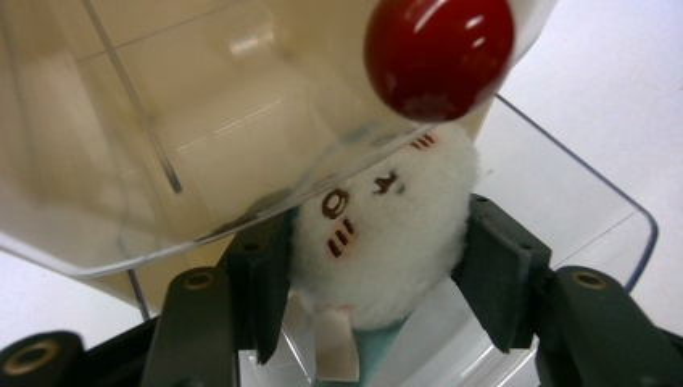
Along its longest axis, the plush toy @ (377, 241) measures 45 millimetres.
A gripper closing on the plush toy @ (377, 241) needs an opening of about 30 millimetres.
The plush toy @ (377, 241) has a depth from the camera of 73 millimetres.
